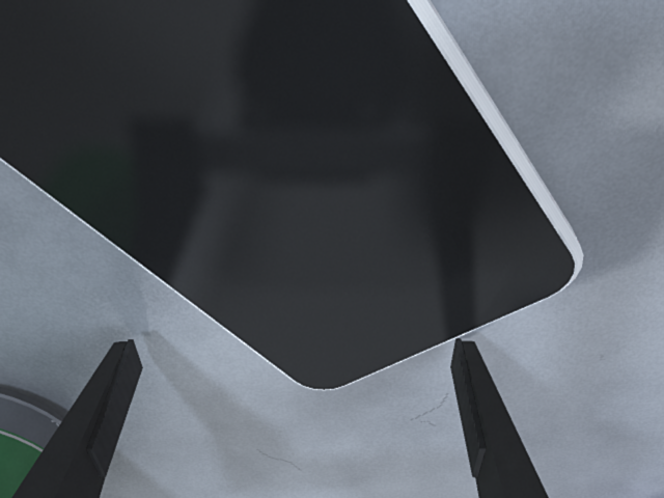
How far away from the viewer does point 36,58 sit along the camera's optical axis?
0.082 m

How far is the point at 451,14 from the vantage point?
0.085 m

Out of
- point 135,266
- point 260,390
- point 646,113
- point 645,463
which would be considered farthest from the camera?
point 645,463

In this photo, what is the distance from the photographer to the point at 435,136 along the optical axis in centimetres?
8.9

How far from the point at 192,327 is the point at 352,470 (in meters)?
0.077

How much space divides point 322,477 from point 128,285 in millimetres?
95

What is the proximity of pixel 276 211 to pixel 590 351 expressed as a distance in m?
0.087

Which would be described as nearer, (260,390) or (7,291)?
(7,291)

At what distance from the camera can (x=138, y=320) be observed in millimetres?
131

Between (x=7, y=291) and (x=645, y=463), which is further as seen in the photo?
(x=645, y=463)

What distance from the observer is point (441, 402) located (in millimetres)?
151

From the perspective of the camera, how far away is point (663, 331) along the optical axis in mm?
131

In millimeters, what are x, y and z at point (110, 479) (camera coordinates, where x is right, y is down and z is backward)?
(-72, 75, -183)

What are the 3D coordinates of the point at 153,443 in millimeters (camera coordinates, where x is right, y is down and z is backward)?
(-53, 58, -168)

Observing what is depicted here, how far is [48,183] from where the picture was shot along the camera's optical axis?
0.316 feet

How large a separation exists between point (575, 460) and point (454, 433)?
4.0 cm

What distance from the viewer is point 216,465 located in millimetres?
175
